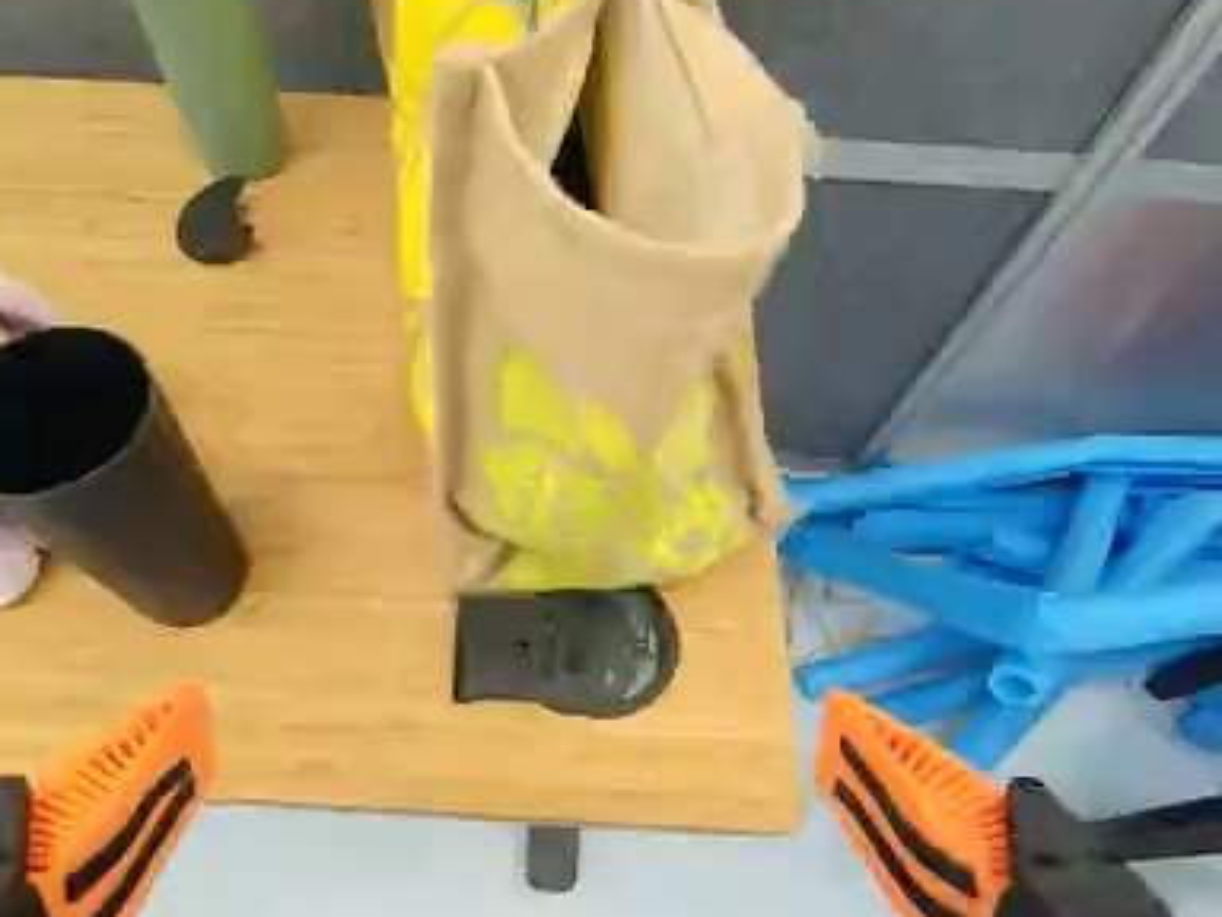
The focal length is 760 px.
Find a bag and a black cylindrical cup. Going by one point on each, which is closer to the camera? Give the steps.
Bag: at (587, 396), depth ~ 26.0 cm
Black cylindrical cup: at (55, 428), depth ~ 36.9 cm
Comparison: 26.0 < 36.9
Closer: bag
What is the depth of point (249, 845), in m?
1.034
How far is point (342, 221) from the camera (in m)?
0.604
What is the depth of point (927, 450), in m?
1.148
